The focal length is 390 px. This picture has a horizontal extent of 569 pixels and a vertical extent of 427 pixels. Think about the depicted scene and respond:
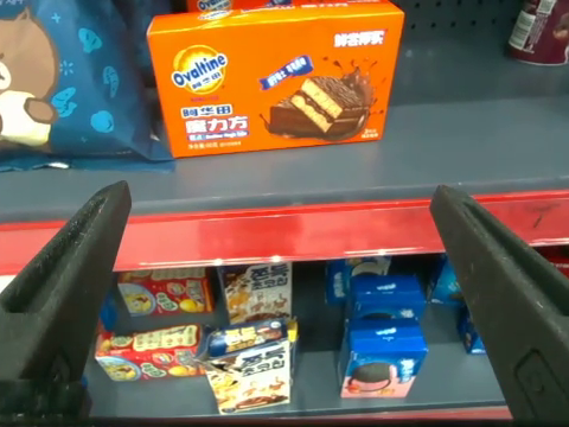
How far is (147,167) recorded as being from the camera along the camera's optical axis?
300mm

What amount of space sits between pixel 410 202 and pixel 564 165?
129mm

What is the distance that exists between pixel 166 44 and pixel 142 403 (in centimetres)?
50.5

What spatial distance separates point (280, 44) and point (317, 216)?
12.0 cm

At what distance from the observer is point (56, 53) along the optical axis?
253 millimetres

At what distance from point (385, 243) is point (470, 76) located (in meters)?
0.245

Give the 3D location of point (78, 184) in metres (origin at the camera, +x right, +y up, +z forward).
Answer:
(-0.158, 0.022, 0.286)

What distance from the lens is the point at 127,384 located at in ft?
1.842

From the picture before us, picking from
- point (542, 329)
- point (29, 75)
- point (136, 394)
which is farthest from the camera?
point (136, 394)

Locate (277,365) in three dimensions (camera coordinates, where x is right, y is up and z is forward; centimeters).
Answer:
(-0.9, -19.5, 49.7)

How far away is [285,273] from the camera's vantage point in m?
0.560

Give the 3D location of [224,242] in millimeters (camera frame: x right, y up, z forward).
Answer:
(-43, -21, 275)

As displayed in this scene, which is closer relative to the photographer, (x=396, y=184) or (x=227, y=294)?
(x=396, y=184)

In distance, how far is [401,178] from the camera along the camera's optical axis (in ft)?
0.975

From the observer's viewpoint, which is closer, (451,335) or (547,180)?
(547,180)

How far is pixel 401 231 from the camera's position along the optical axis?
0.289m

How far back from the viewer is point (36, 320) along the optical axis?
0.070 metres

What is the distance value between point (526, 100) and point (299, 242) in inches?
10.85

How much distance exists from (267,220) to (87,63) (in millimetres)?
166

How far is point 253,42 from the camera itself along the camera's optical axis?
26.3 cm

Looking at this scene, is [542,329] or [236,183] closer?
[542,329]

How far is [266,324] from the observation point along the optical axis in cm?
48.7

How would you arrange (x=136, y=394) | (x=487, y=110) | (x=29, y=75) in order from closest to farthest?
(x=29, y=75) < (x=487, y=110) < (x=136, y=394)
